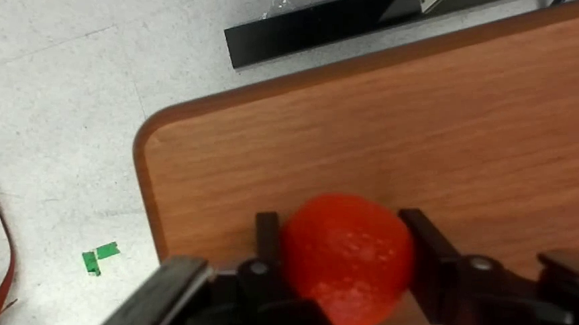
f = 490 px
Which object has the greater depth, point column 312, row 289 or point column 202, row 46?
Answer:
Point column 202, row 46.
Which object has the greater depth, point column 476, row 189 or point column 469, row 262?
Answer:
Point column 476, row 189.
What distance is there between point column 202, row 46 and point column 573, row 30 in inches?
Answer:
30.2 inches.
